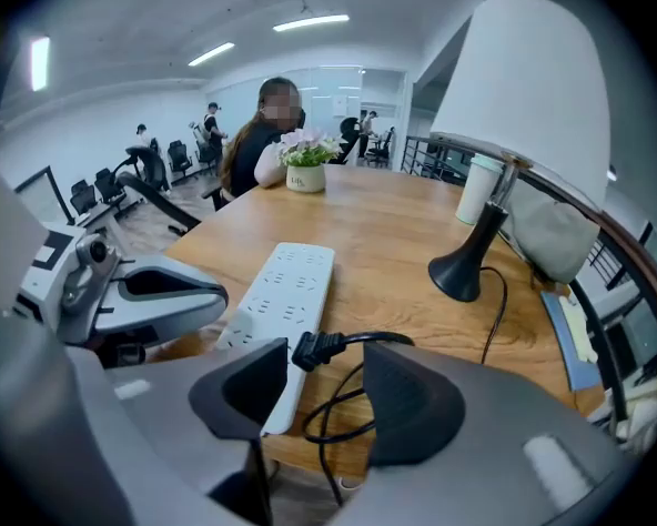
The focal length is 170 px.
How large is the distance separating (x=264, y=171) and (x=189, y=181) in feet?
15.996

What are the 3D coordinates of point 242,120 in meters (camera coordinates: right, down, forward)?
(-2.082, -3.480, 3.024)

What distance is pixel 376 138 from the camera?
3586 mm

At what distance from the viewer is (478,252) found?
0.191 metres

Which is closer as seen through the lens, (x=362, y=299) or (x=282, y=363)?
(x=282, y=363)

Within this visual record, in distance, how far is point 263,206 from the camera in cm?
40.8

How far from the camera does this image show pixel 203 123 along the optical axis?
2.729 meters

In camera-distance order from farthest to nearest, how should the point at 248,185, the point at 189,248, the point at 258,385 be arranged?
the point at 248,185, the point at 189,248, the point at 258,385

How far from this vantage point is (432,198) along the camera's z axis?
0.508m

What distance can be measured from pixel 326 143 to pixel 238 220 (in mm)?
311

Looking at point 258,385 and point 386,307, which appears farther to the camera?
point 386,307

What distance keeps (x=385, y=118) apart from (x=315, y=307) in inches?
189.93

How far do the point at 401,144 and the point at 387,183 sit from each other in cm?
365.7

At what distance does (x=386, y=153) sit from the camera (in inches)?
148.96

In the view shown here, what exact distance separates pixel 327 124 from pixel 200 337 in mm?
4124

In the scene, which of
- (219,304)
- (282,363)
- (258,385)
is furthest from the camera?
(219,304)

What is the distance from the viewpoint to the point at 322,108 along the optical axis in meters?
2.737

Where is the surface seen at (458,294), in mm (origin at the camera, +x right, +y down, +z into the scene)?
(194, 48, 213)

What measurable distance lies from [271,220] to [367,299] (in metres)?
0.269

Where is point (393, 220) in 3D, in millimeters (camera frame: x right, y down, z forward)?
(153, -100, 374)

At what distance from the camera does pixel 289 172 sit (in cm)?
46.5

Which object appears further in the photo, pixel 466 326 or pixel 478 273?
pixel 478 273

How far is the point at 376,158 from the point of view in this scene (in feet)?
12.868
